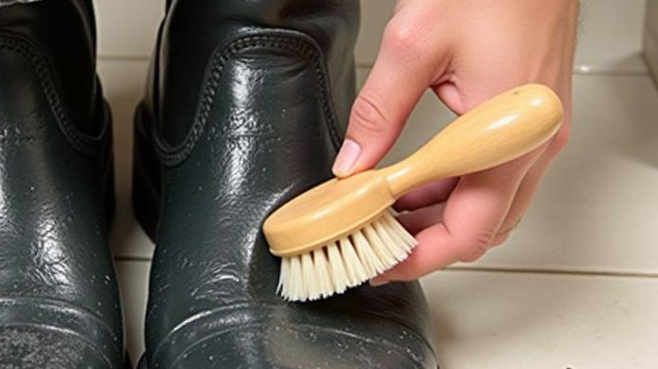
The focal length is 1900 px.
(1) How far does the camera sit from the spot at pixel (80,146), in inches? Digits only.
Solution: 33.1
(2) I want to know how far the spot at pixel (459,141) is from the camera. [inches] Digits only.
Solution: 27.8
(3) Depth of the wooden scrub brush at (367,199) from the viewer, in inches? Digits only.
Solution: 29.0
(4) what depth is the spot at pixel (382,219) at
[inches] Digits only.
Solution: 29.5
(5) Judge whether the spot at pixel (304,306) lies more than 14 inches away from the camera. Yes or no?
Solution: yes
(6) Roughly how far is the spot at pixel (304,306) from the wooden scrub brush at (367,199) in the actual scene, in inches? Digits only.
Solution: 2.1
